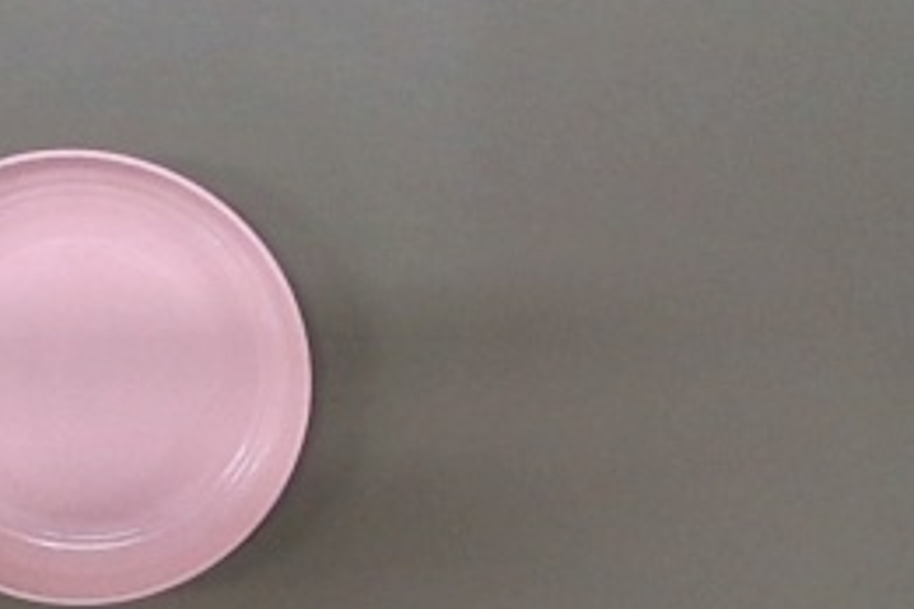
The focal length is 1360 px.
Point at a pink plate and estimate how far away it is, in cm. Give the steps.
Position in the image: (71, 379)
Opposite edges: (77, 152), (77, 603)
Size in pixels = 603 − 152 = 451 px
Actual size ≈ 19.5 cm
Depth = focal length × actual size ÷ size in pixels = 1360 × 19.5 ÷ 451 = 58.8 cm
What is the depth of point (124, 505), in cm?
60.0
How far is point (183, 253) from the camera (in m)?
0.58
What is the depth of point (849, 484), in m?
0.61
